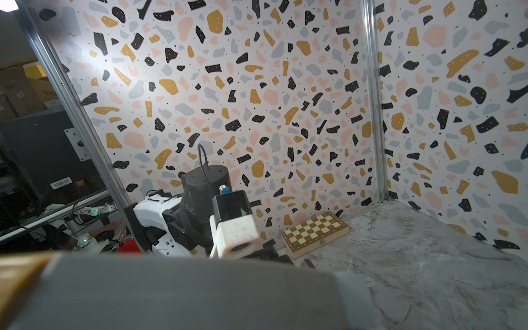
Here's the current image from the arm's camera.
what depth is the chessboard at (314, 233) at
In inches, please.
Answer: 28.5 inches
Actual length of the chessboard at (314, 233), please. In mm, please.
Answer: 242 millimetres
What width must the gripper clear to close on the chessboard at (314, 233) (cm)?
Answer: 11.2 centimetres
